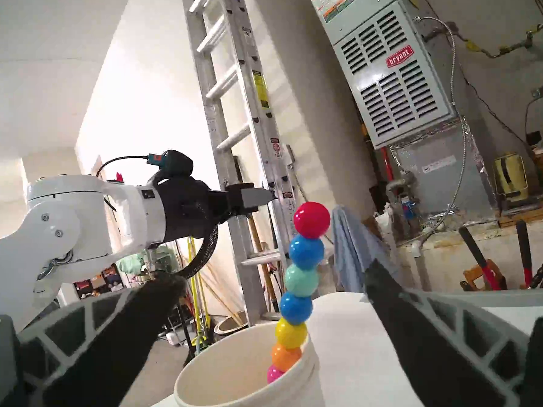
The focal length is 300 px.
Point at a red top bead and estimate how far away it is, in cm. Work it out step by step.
Pixel: (313, 219)
Edge pixels: (303, 236), (320, 203)
Size in the image = √((320 - 303)² + (236 - 203)²) = 37 px
True size ≈ 1.7 cm
Depth = focal length × true size / size in the image = 300 × 1.7 / 37 = 13.8 cm
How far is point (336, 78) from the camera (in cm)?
179.1
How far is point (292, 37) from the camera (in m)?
1.617
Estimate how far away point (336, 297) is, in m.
0.538
